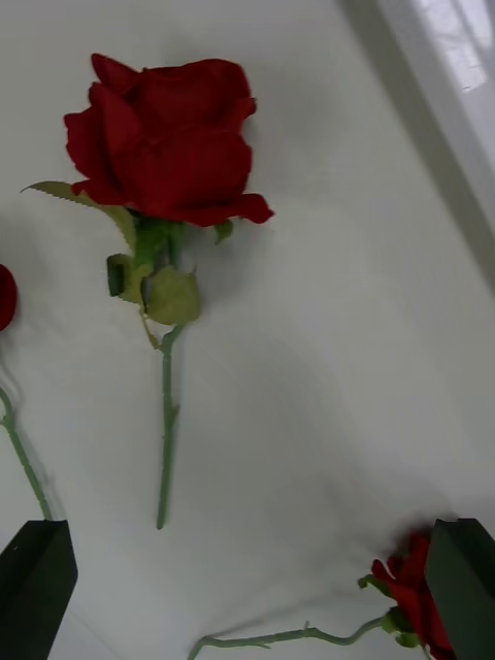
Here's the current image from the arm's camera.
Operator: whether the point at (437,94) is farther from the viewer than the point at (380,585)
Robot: no
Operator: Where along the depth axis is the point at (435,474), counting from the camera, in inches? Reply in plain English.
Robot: Close to 10 inches.
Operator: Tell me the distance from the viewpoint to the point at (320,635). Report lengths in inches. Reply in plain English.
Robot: 13 inches.
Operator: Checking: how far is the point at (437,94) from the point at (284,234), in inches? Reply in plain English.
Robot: 4 inches
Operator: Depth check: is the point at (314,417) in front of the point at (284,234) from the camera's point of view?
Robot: no
